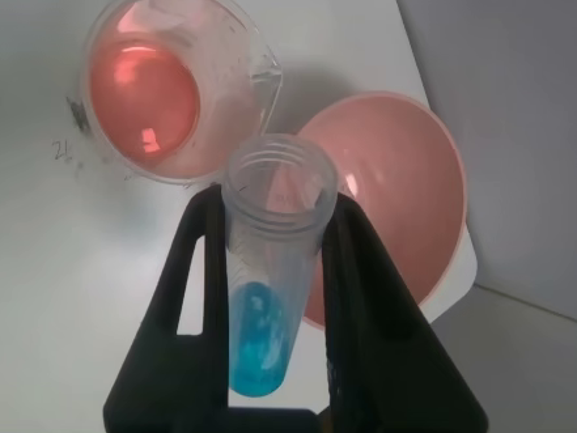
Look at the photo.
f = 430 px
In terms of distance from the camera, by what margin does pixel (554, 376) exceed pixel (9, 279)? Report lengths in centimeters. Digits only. 17.4
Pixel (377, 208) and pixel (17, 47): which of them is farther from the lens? pixel (377, 208)
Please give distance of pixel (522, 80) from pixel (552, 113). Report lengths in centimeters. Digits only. 2.8
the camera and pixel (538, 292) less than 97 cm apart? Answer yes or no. Yes.
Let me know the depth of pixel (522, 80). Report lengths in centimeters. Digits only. 29.4
